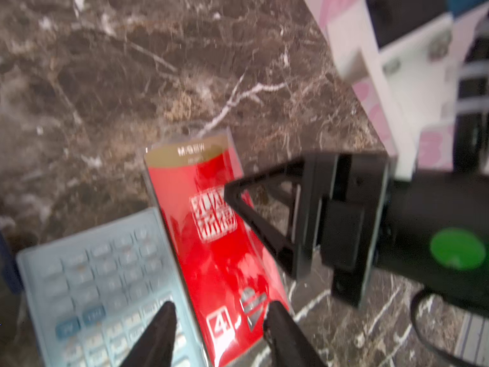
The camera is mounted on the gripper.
If I put my fingers on the left side of the red flat packet at pixel (204, 215), from the camera's view, are they between the red flat packet at pixel (204, 215) and the pale blue calculator at pixel (105, 281)?
yes
A scan reads the image's pixels row by row starting from the top. Which does it reach first, the red flat packet at pixel (204, 215) or the pale blue calculator at pixel (105, 281)?
the red flat packet
